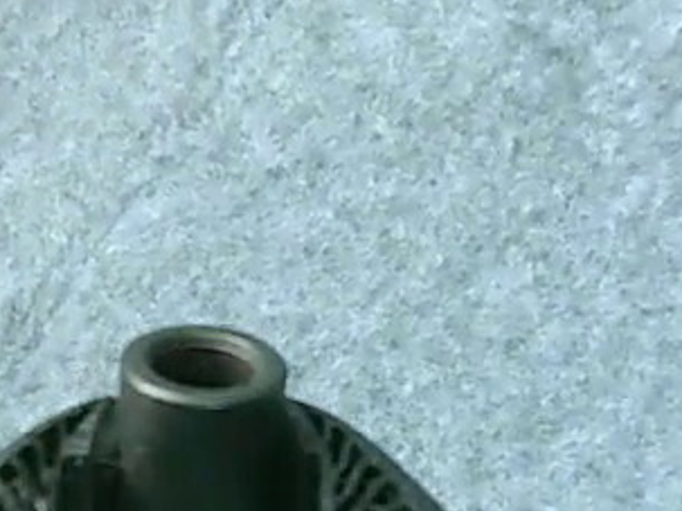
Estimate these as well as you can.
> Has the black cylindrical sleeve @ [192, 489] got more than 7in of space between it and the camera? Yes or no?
no
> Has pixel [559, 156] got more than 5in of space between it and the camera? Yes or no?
yes
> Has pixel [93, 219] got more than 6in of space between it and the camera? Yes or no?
yes
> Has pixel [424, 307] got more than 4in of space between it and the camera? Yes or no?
yes
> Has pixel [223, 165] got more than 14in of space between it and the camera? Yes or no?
no
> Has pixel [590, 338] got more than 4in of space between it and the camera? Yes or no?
yes
